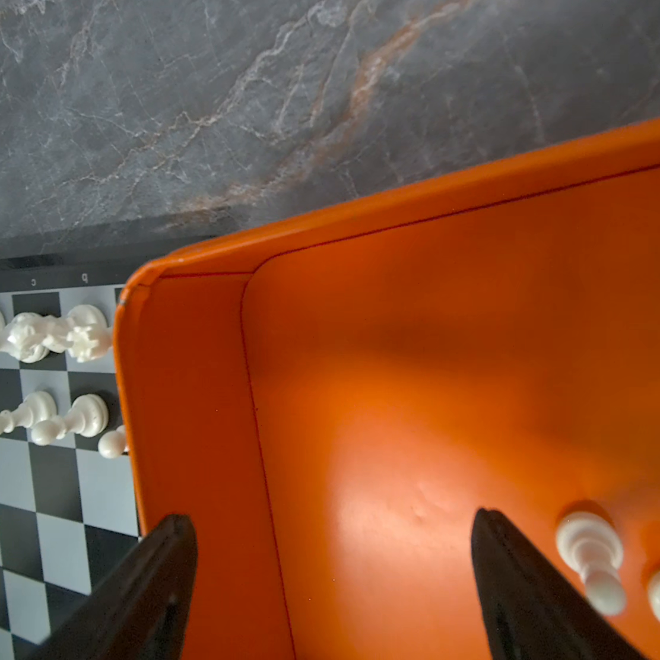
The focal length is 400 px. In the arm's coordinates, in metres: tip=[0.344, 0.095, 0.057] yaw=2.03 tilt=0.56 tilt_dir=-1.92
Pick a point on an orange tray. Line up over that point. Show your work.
Orange tray: pixel (615, 319)
Going straight down, the gripper lands at: (376, 457)
Gap right in the image ≈ 0.065 m
Gap up in the image ≈ 0.046 m
Image right, in the arm's axes = (cos(yaw), sin(yaw)) = (cos(2.03), sin(2.03)) = (-0.443, 0.896)
Image up, in the arm's axes = (-sin(yaw), cos(yaw)) = (-0.896, -0.443)
Move = gap right * image right + gap up * image up = 0.065 * (-0.443, 0.896) + 0.046 * (-0.896, -0.443) = (-0.070, 0.038) m
Goal = tip + move = (0.344, 0.095) + (-0.070, 0.038) = (0.274, 0.133) m
Length of the move = sqrt((-0.070)^2 + 0.038^2) = 0.080 m
Lined up before the move (within 0.02 m)? 0.080 >= 0.02, so no
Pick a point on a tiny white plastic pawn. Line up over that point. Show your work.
Tiny white plastic pawn: pixel (591, 549)
Going straight down, the gripper lands at: (376, 457)
Gap right in the image ≈ 0.060 m
Gap up in the image ≈ -0.011 m
Image right, in the arm's axes = (cos(yaw), sin(yaw)) = (cos(2.03), sin(2.03)) = (-0.443, 0.896)
Image up, in the arm's axes = (-sin(yaw), cos(yaw)) = (-0.896, -0.443)
Move = gap right * image right + gap up * image up = 0.060 * (-0.443, 0.896) + (-0.011) * (-0.896, -0.443) = (-0.017, 0.059) m
Goal = tip + move = (0.344, 0.095) + (-0.017, 0.059) = (0.327, 0.154) m
Length of the move = sqrt((-0.017)^2 + 0.059^2) = 0.061 m
Lined up before the move (within 0.02 m)? 0.061 >= 0.02, so no
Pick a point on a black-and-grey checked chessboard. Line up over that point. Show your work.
Black-and-grey checked chessboard: pixel (2, 522)
Going straight down, the gripper lands at: (376, 457)
Gap right in the image ≈ -0.185 m
Gap up in the image ≈ -0.057 m
Image right, in the arm's axes = (cos(yaw), sin(yaw)) = (cos(2.03), sin(2.03)) = (-0.443, 0.896)
Image up, in the arm's axes = (-sin(yaw), cos(yaw)) = (-0.896, -0.443)
Move = gap right * image right + gap up * image up = -0.185 * (-0.443, 0.896) + (-0.057) * (-0.896, -0.443) = (0.133, -0.141) m
Goal = tip + move = (0.344, 0.095) + (0.133, -0.141) = (0.477, -0.046) m
Length of the move = sqrt(0.133^2 + (-0.141)^2) = 0.194 m
Lined up before the move (within 0.02 m)? 0.194 >= 0.02, so no
